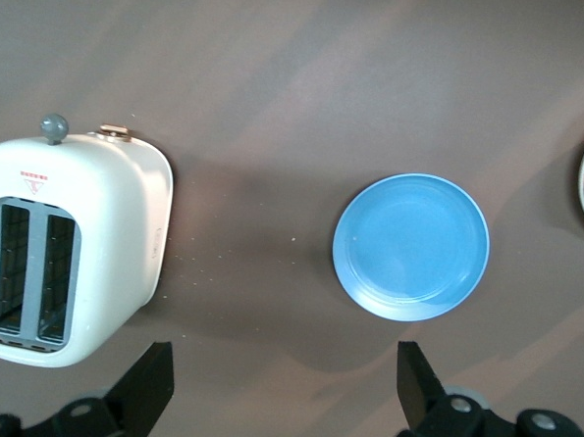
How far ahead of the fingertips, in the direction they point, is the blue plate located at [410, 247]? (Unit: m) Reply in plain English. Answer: Along where the gripper points, the separation between its tips and the blue plate located at [410, 247] is 0.34 m.
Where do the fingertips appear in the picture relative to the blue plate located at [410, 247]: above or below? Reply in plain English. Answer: The fingertips appear below the blue plate located at [410, 247] in the picture.
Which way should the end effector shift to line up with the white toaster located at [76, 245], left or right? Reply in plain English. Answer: To grasp the white toaster located at [76, 245], the jaws have to slide left.
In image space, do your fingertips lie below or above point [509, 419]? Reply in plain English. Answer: The fingertips appear above point [509, 419] in the 2D image.
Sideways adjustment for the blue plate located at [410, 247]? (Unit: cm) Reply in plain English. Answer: I need to move sideways to line up with the blue plate located at [410, 247], and the move is 14 cm right.
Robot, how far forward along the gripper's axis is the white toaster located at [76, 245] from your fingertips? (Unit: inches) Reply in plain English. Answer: The forward distance from the fingertips along the tool axis to the white toaster located at [76, 245] is 7 in.
